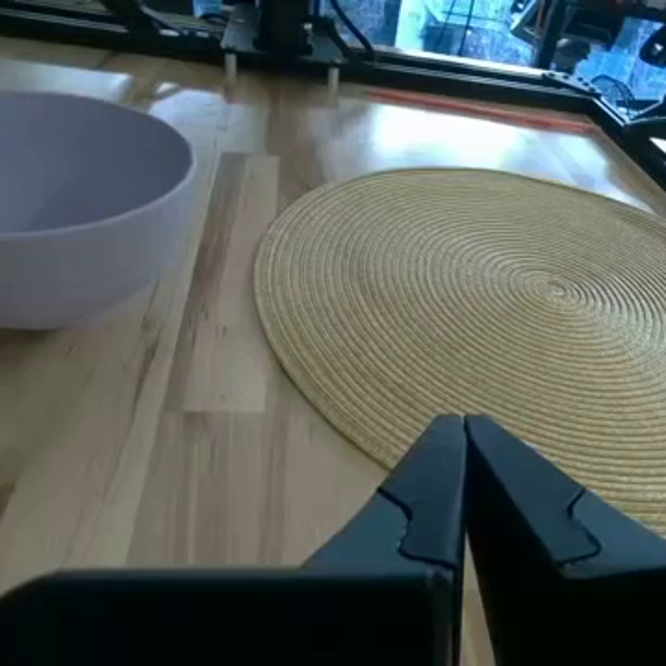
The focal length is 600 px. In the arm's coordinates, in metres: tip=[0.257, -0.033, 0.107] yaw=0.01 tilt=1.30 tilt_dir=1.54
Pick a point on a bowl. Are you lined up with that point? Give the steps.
Bowl: pixel (2, 203)
Where the gripper would land if it went straight down: below the image
Gap right in the image ≈ -0.205 m
Gap up in the image ≈ 0.201 m
Image right, in the arm's axes = (cos(yaw), sin(yaw)) = (cos(0.01), sin(0.01)) = (1.000, 0.010)
Image up, in the arm's axes = (-sin(yaw), cos(yaw)) = (-0.010, 1.000)
Move = gap right * image right + gap up * image up = -0.205 * (1.000, 0.010) + 0.201 * (-0.010, 1.000) = (-0.207, 0.199) m
Target = tip + move = (0.257, -0.033) + (-0.207, 0.199) = (0.050, 0.166) m
Length of the move = sqrt((-0.207)^2 + 0.199^2) = 0.287 m
Lined up (within 0.02 m)? 0.287 >= 0.02, so no
